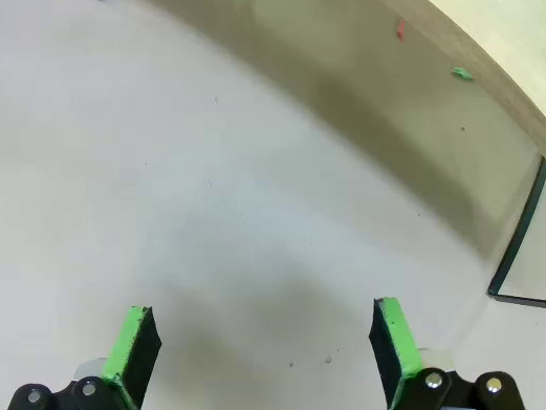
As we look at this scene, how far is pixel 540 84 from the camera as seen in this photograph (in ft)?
0.349

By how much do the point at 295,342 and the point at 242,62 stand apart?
197 mm

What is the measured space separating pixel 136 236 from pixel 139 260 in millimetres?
16

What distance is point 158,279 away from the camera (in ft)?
0.772

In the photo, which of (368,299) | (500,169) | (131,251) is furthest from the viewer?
(500,169)

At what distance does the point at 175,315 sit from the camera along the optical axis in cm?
23.5

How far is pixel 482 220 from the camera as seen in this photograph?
0.904ft

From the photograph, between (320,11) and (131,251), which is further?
(320,11)

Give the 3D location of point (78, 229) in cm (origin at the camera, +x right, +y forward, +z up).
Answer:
(-12.9, 23.0, -1.6)

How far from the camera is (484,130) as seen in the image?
11.18 inches

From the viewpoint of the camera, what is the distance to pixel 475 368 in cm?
26.4

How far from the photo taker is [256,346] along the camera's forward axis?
0.241 m

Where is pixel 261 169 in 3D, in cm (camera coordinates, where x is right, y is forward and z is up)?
(-0.8, 25.2, 2.4)

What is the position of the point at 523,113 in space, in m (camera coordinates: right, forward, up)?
(0.090, 0.113, 0.032)

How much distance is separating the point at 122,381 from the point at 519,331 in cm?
32.2

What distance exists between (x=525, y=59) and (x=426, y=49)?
0.197m

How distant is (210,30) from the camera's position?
256 mm

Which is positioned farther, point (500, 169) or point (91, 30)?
point (500, 169)

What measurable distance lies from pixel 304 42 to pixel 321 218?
131mm

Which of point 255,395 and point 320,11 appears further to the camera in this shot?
point 320,11

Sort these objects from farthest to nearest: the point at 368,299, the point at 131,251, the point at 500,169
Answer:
the point at 500,169 → the point at 368,299 → the point at 131,251

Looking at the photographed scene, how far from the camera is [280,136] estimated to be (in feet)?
0.839

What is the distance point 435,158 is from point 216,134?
0.165m
